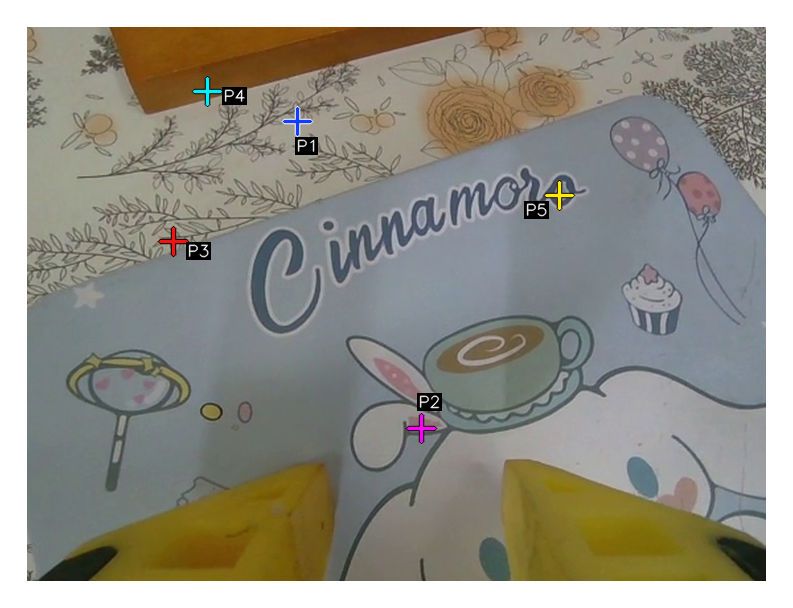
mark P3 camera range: 19 cm.
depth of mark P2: 16 cm.
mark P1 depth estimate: 22 cm.
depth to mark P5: 19 cm.
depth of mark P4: 21 cm.
